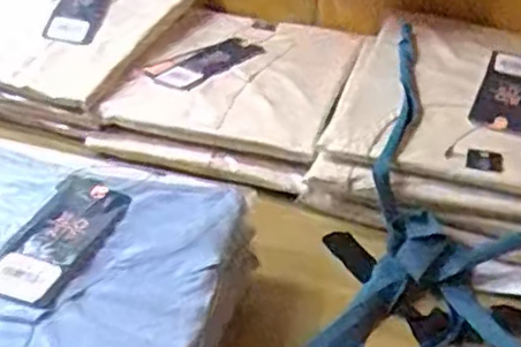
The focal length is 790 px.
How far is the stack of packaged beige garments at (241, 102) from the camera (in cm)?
75.2
